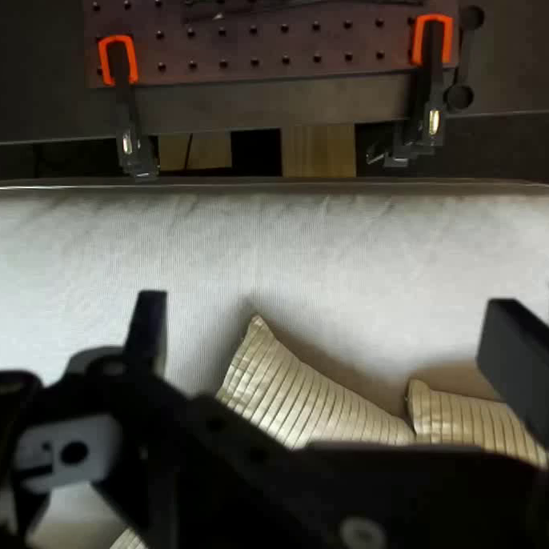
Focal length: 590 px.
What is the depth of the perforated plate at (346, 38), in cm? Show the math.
Actual size ≈ 43.2 cm
Edges: (85, 30), (411, 30)
Apparent size = 411 − 85 = 326 px
Distance = focal length × actual size / apparent size = 590 × 43.2 / 326 = 78.2 cm
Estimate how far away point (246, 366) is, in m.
0.787
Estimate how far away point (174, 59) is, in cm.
78.8
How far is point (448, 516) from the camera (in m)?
0.082
